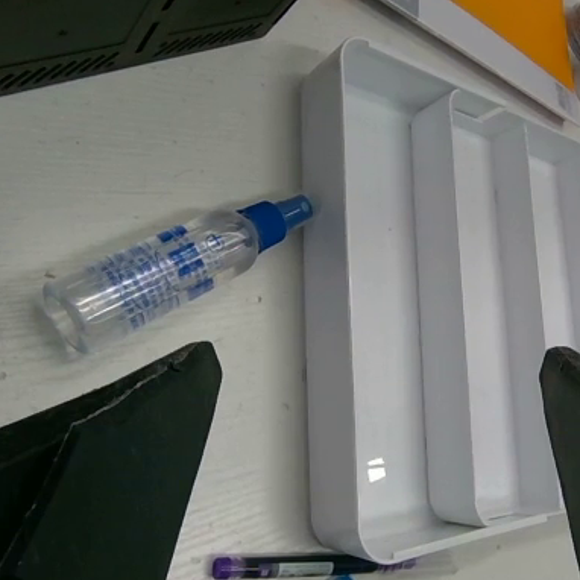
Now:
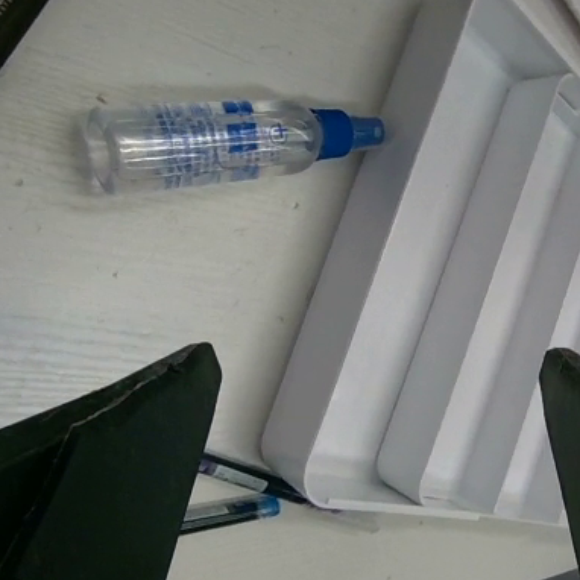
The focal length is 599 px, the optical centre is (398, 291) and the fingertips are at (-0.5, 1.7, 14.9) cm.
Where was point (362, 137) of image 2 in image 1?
[292, 216]
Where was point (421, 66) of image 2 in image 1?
[320, 135]
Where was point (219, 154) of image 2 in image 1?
[170, 280]
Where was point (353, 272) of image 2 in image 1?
[332, 337]
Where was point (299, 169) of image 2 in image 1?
[247, 266]
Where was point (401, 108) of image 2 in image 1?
[318, 178]
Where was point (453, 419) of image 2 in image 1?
[486, 437]
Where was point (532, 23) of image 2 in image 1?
[403, 61]
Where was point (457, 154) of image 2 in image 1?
[387, 197]
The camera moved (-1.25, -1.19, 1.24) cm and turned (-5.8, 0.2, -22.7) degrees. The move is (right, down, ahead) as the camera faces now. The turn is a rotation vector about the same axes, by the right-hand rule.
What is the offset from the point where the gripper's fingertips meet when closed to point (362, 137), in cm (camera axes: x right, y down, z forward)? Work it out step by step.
Match in image 1: (292, 216)
Lens distortion: small
Without the rotation = (292, 216) rotated by (5.8, -0.2, 22.7) degrees = (338, 118)
Parallax in x = 338 − 362 = -24 px
Pixels from centre = 338 − 398 = -60 px
Depth = (focal length × move right − pixels from centre × move ahead) ÷ parallax = (599 × (-1.25) − (-60) × 1.24) ÷ (-24) = (-748.75 − (-74.4)) ÷ (-24) = -674.35 ÷ (-24) = 28.1 cm
Right of the camera = (x − centre x) × depth ÷ focal length = (362 − 398) × 28.1 ÷ 599 = -1.7 cm
Down from the camera = (y − centre y) × depth ÷ focal length = (137 − 291) × 28.1 ÷ 599 = -7.2 cm
From the fingertips = (right, down, depth) − fingertips = (-1.7, -7.2, 28.1) − (-0.5, 1.7, 14.9) = (-1.2, -8.9, 13.2) cm
Between the fingers? no
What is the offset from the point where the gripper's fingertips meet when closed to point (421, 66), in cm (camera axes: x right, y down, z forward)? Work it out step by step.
Match in image 1: (320, 135)
Lens distortion: small
Without the rotation = (320, 135) rotated by (5.8, -0.2, 22.7) degrees = (396, 50)
Parallax in x = 396 − 421 = -25 px
Pixels from centre = 396 − 398 = -2 px
Depth = (focal length × move right − pixels from centre × move ahead) ÷ parallax = (599 × (-1.25) − (-2) × 1.24) ÷ (-25) = (-748.75 − (-2.48)) ÷ (-25) = -746.27 ÷ (-25) = 29.9 cm
Right of the camera = (x − centre x) × depth ÷ focal length = (421 − 398) × 29.9 ÷ 599 = 1.1 cm
Down from the camera = (y − centre y) × depth ÷ focal length = (66 − 291) × 29.9 ÷ 599 = -11.2 cm
From the fingertips = (right, down, depth) − fingertips = (1.1, -11.2, 29.9) − (-0.5, 1.7, 14.9) = (1.6, -12.9, 15.0) cm
Between the fingers? no
